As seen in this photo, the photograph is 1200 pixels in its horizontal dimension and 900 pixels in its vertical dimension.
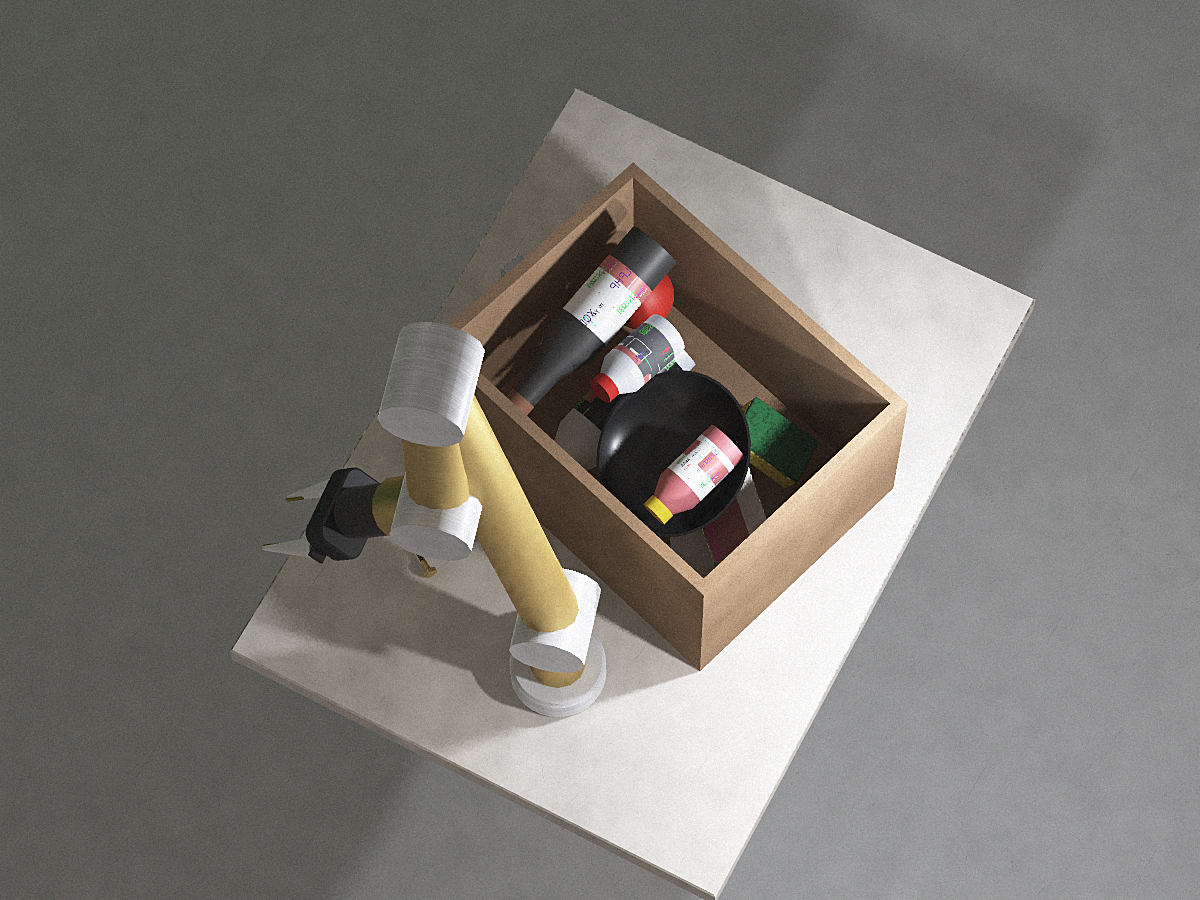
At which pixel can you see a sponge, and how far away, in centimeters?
(777, 443), 367.1 centimeters

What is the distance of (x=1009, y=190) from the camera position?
4.826m

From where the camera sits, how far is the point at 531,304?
3.654 metres

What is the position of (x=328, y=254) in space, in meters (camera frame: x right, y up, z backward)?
(-0.382, 0.275, -4.795)

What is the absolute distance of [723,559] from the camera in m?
3.592

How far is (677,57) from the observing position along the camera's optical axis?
193.69 inches

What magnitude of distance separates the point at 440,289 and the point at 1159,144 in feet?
3.425

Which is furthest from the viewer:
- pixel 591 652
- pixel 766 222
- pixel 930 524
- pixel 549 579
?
pixel 930 524

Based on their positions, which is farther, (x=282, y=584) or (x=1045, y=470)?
(x=1045, y=470)

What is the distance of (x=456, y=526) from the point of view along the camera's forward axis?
10.277 ft

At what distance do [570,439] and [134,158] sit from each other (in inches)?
55.75

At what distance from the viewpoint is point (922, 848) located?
443.4cm

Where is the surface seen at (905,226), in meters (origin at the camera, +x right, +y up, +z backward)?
(0.430, 0.315, -4.805)

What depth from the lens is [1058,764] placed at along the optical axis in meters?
4.479

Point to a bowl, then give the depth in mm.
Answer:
(662, 438), 3621 mm

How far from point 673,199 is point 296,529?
46.73 inches

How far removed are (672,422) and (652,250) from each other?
18.6 centimetres

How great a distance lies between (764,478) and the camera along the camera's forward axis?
12.186 feet

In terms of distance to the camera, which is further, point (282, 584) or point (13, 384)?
point (13, 384)
